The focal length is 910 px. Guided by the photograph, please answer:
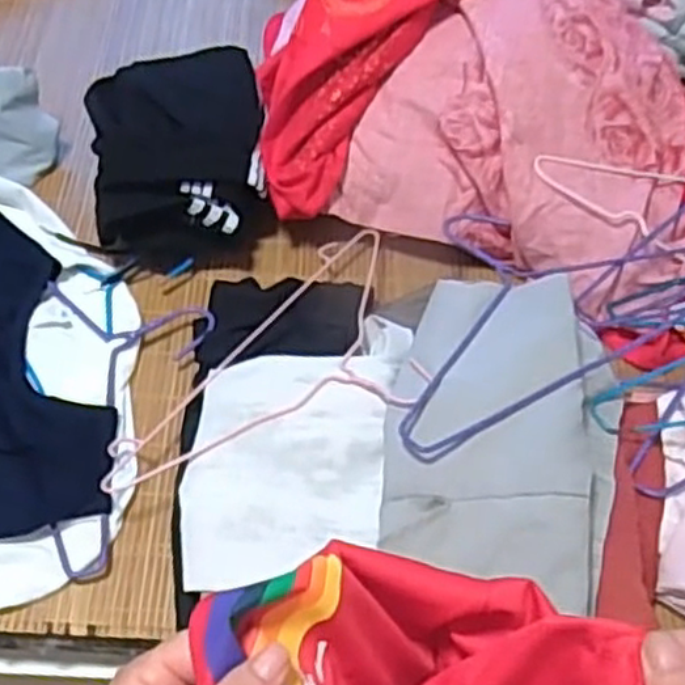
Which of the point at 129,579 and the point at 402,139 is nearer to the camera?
the point at 129,579

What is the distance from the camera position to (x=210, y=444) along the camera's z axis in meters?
0.74

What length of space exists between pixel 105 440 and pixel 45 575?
12.1cm

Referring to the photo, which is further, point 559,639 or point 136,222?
point 136,222

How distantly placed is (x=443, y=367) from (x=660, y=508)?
20.2 cm

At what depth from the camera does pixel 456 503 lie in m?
0.66

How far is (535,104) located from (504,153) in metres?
0.06

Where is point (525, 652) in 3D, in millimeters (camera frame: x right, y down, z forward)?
(78, 133, 395)

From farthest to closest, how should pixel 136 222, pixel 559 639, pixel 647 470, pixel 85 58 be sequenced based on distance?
1. pixel 85 58
2. pixel 136 222
3. pixel 647 470
4. pixel 559 639

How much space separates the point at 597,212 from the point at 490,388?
10.38 inches

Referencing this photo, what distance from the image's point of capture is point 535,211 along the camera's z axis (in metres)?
0.86

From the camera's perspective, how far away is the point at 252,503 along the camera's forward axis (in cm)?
69.9

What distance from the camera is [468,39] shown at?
88.8 centimetres

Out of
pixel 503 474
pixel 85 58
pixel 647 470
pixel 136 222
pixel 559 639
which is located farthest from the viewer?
pixel 85 58

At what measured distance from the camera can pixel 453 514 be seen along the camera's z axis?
0.65 metres

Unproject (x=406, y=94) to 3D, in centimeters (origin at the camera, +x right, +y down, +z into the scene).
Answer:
(6.2, -24.3, 89.6)

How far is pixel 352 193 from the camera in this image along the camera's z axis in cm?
90.1

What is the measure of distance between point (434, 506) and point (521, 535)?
0.06 metres

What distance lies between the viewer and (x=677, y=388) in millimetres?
809

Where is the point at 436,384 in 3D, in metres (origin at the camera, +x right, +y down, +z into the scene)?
(0.073, 0.033, 0.713)

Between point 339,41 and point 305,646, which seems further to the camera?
point 339,41

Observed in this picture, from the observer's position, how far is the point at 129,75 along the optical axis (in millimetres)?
911

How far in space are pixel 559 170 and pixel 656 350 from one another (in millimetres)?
190
